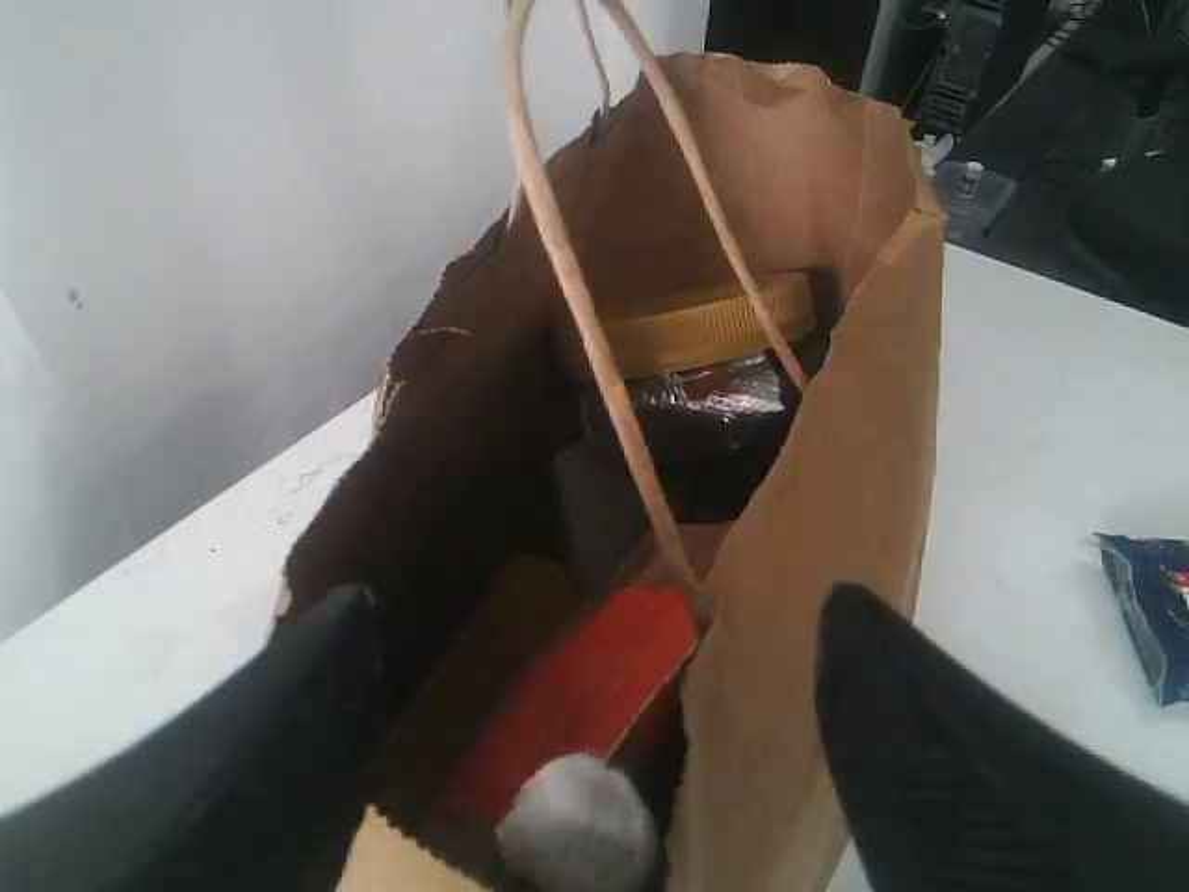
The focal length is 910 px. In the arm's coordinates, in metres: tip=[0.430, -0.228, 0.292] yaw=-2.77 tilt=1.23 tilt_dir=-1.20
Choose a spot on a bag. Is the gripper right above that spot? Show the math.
Bag: pixel (810, 168)
Where the gripper would land: below the image
Error right in the image ≈ 0.074 m
Error up in the image ≈ 0.229 m
Image right, in the arm's axes = (cos(yaw), sin(yaw)) = (cos(-2.77), sin(-2.77)) = (-0.932, -0.363)
Image up, in the arm's axes = (-sin(yaw), cos(yaw)) = (0.363, -0.932)
Move = error right * image right + error up * image up = 0.074 * (-0.932, -0.363) + 0.229 * (0.363, -0.932) = (0.014, -0.240) m
New position = tip + move = (0.430, -0.228) + (0.014, -0.240) = (0.444, -0.468) m
Distance to move = sqrt(0.014^2 + (-0.240)^2) = 0.240 m
Lined up (within 0.02 m)? 0.240 >= 0.02, so no
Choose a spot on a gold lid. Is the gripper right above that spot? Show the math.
Gold lid: pixel (699, 326)
Where the gripper would land: below the image
Error right in the image ≈ 0.032 m
Error up in the image ≈ 0.166 m
Image right, in the arm's axes = (cos(yaw), sin(yaw)) = (cos(-2.77), sin(-2.77)) = (-0.932, -0.363)
Image up, in the arm's axes = (-sin(yaw), cos(yaw)) = (0.363, -0.932)
Move = error right * image right + error up * image up = 0.032 * (-0.932, -0.363) + 0.166 * (0.363, -0.932) = (0.030, -0.166) m
New position = tip + move = (0.430, -0.228) + (0.030, -0.166) = (0.460, -0.394) m
Distance to move = sqrt(0.030^2 + (-0.166)^2) = 0.169 m
Lined up (within 0.02 m)? 0.169 >= 0.02, so no
